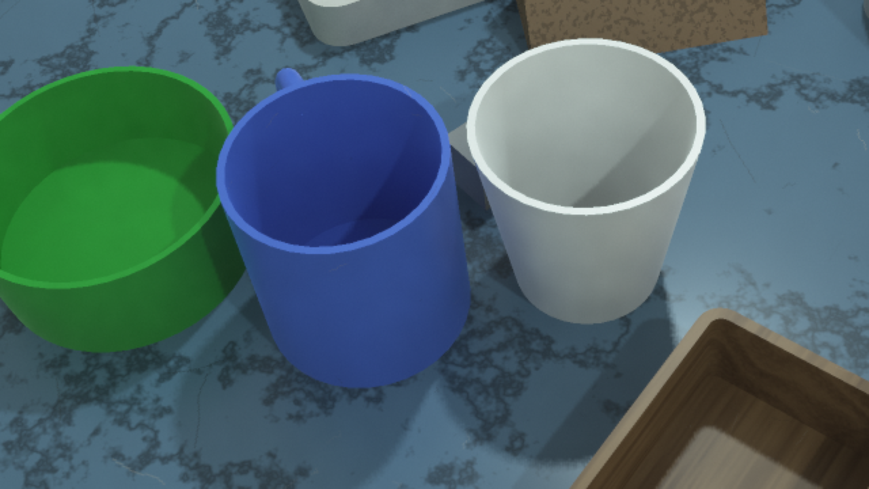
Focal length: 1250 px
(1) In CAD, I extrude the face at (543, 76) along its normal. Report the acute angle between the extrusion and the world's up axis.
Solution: 81 degrees
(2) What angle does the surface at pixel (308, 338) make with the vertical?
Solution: 0 degrees
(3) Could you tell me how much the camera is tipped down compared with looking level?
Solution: 52 degrees
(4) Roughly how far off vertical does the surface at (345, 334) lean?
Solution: 0 degrees
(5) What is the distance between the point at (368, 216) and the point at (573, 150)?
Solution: 9 cm
